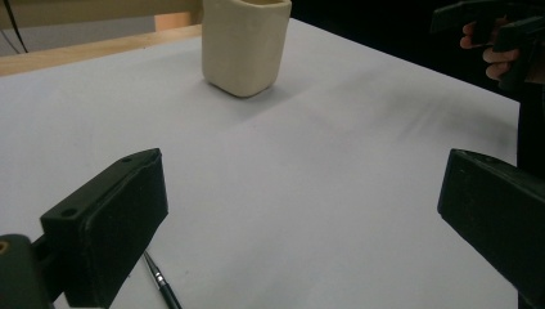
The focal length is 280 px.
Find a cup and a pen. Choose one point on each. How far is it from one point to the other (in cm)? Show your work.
Cup: at (244, 44), depth ≈ 29.9 cm
Pen: at (160, 285), depth ≈ 16.4 cm
Difference across the image ≈ 19.9 cm
Depth difference = 29.9 - 16.4 = 13.5 cm
Straight-line distance = sqrt(difference across the image^2 + depth difference^2) = sqrt(19.9^2 + 13.5^2) = 24.0 cm
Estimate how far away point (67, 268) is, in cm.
6.1
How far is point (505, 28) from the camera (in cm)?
29.1
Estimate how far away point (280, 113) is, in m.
0.336
